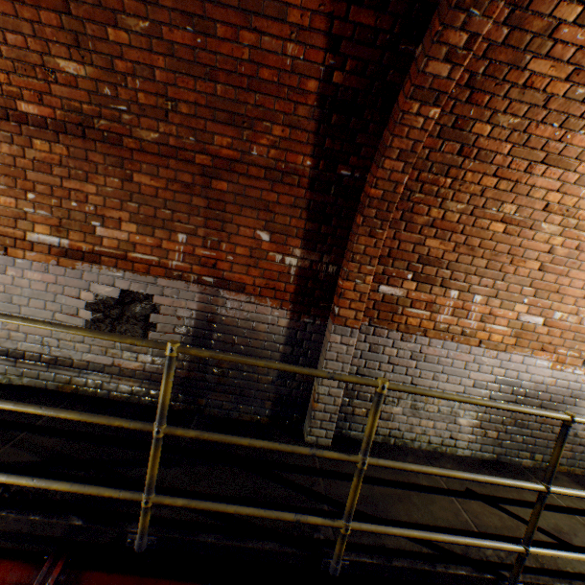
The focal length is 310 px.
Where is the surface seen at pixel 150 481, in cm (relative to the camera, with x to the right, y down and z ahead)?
(-85, 113, 184)

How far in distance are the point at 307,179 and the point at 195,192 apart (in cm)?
105

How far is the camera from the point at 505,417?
351cm

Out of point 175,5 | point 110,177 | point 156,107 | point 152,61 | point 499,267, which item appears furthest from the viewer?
point 499,267

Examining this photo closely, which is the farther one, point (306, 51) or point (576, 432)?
point (576, 432)

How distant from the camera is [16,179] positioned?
9.17 ft

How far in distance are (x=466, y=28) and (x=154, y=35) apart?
6.78ft

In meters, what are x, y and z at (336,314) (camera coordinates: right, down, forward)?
(0.42, 0.21, 2.97)

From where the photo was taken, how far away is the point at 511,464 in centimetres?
358

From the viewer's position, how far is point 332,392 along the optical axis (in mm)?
3113

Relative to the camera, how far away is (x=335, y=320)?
118 inches

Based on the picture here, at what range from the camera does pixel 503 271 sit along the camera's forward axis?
3.15 meters

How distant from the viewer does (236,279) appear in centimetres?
308

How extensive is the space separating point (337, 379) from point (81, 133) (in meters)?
2.94

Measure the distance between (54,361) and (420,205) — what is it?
394 cm

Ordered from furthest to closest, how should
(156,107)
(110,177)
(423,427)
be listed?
(423,427) > (110,177) > (156,107)

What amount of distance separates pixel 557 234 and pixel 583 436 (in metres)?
2.48

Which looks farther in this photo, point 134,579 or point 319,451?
point 134,579

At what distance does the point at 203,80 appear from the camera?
2364 millimetres

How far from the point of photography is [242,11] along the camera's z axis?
203 centimetres

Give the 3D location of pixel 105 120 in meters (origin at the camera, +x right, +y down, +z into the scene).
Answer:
(-1.58, -1.45, 2.59)

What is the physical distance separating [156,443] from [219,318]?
4.85 ft

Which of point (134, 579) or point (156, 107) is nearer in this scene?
point (134, 579)
